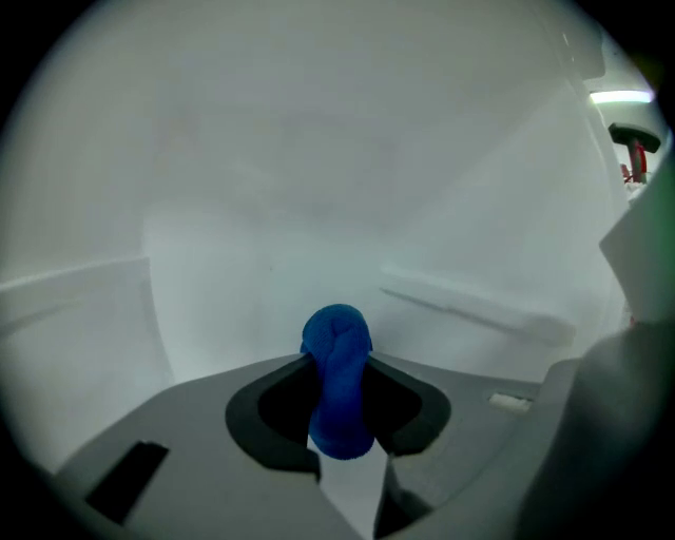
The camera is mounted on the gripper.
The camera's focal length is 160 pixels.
- the white inner wall at [315, 157] depth: 11 centimetres.
- the bunched blue cloth at [335, 332] z distance from camera: 9 centimetres.
- the white inner wall at [315, 157] to the bunched blue cloth at [335, 332] straight line: 13 centimetres.
- depth reading for point [277, 300]: 12 centimetres.
- camera distance difference point [382, 200] vs point [430, 400]: 8 centimetres.
- farthest of point [281, 383] and point [359, 368]: Point [359, 368].
- d(point [382, 200], point [261, 184]): 10 centimetres.
- point [355, 156] to point [277, 300] dist: 14 centimetres.
